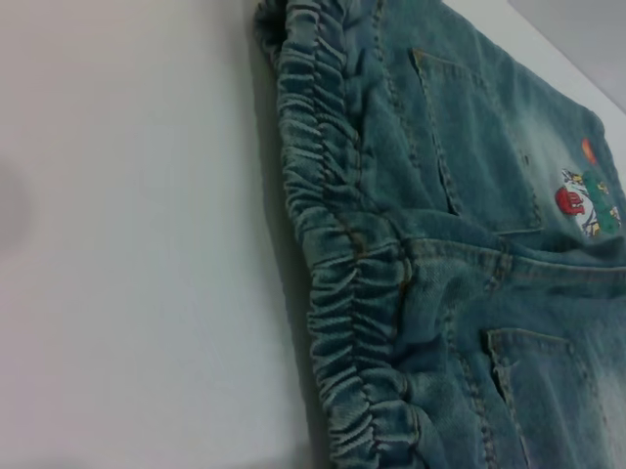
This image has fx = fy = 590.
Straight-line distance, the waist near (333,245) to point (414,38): 8.5 inches.
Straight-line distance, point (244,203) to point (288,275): 1.4 inches.
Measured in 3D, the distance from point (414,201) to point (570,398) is 7.3 inches.
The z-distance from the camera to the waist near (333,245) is 9.3 inches.
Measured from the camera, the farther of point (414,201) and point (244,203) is point (414,201).
